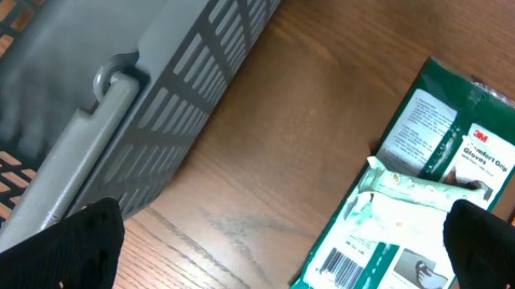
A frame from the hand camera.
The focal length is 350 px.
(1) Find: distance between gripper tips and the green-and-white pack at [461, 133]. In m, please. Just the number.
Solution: 0.346
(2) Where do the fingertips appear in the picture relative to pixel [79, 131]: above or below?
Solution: Below.
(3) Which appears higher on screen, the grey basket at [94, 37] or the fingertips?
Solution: The grey basket at [94, 37].
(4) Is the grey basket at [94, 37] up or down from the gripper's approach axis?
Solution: down
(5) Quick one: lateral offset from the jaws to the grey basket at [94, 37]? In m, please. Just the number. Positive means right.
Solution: -0.215
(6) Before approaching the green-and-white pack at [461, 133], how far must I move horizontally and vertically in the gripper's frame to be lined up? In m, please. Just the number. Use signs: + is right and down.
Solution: [0.197, 0.132]
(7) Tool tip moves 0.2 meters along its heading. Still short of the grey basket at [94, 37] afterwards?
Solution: Yes.
